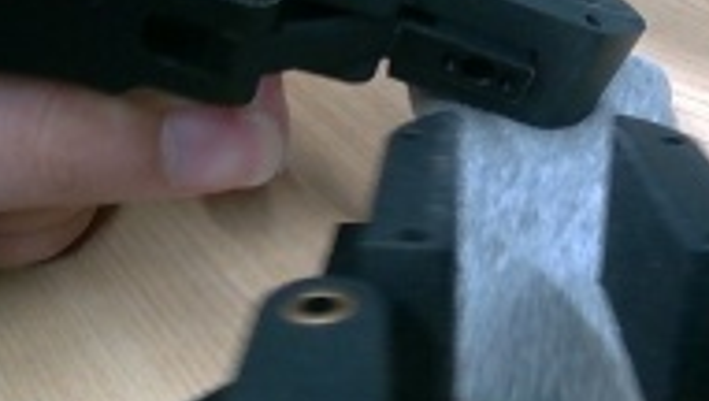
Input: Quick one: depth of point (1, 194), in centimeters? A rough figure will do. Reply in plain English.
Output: From the lens, point (1, 194) is about 14 cm away.
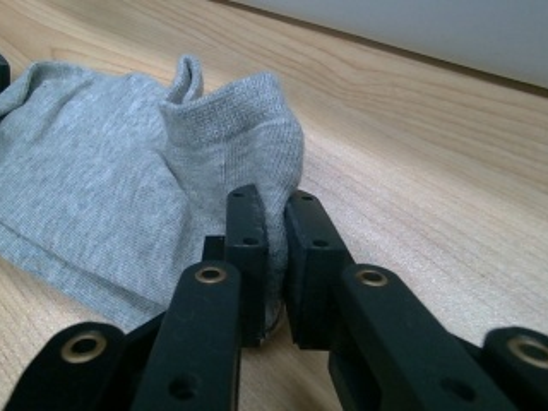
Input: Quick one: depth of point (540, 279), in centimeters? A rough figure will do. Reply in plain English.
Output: From the lens, point (540, 279) is about 10 cm away.
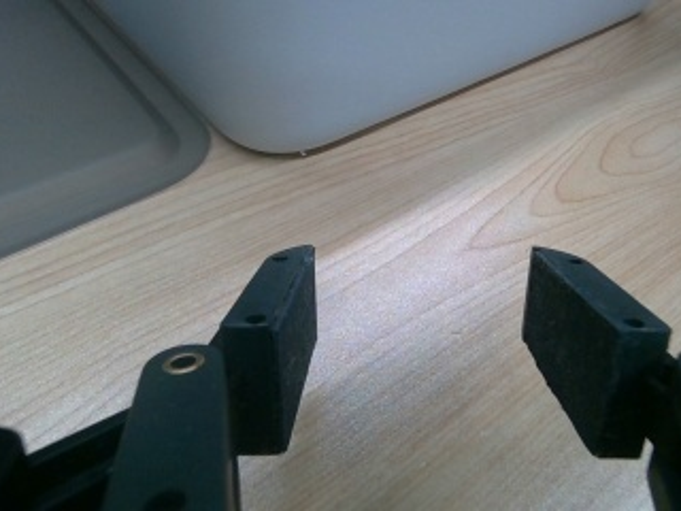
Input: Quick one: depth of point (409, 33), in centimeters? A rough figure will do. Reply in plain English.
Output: From the lens, point (409, 33) is about 16 cm away.
